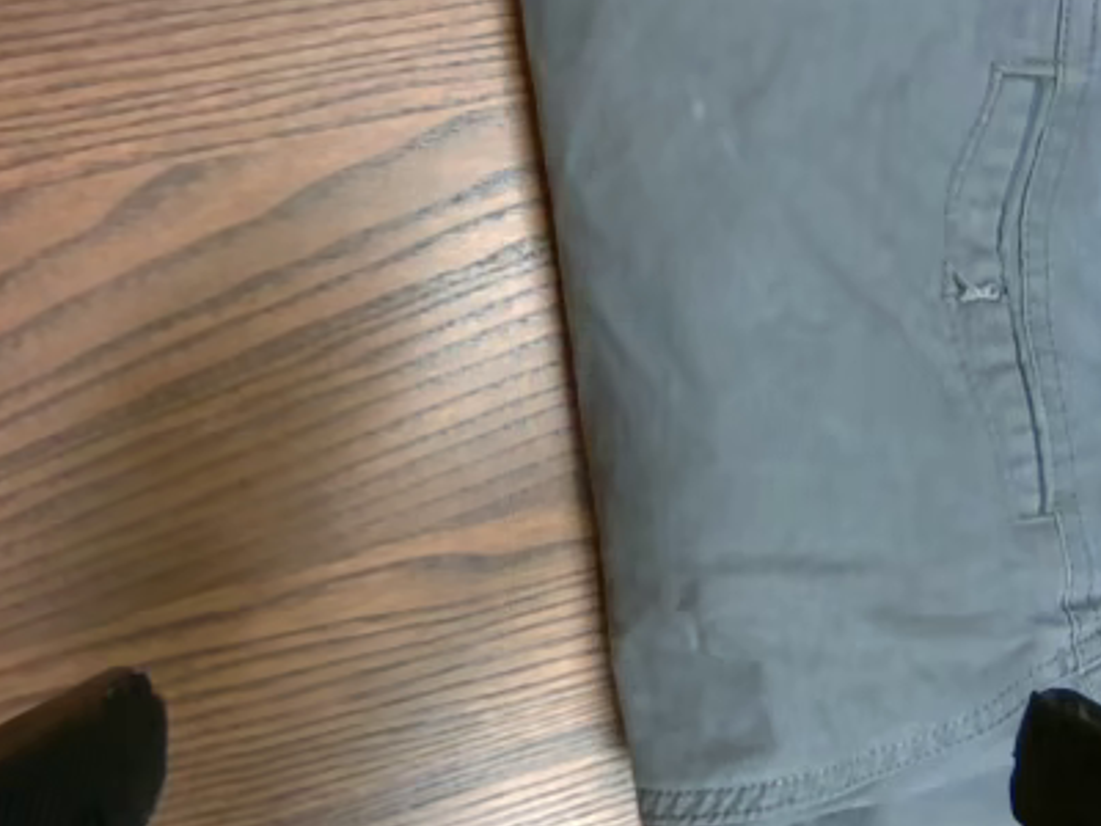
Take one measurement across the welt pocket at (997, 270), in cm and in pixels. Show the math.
True size ≈ 12.5 cm
Opposite edges: (997, 461), (999, 67)
Size in the image = √((999 - 997)² + (461 - 67)²) = 394 px
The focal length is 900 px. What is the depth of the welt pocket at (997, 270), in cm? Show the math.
Distance = focal length × true size / size in the image = 900 × 12.5 / 394 = 28.6 cm
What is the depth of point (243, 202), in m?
0.249
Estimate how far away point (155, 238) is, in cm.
24.5
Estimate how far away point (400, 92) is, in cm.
25.7
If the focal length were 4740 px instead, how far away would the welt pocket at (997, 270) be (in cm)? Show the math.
Distance = focal length × true size / size in the image = 4740 × 12.5 / 394 = 150.4 cm
